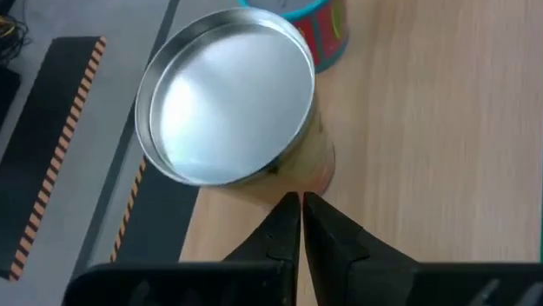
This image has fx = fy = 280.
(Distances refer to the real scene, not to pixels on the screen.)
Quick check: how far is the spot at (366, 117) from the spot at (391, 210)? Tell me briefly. Around 5.7 centimeters, point to point.
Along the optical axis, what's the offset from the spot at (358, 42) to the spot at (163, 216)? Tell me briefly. Just about 103.5 centimeters.
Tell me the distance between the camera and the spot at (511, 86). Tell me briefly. Around 15.3 centimeters.
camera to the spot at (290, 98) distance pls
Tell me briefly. Roughly 9.8 centimeters from the viewpoint.
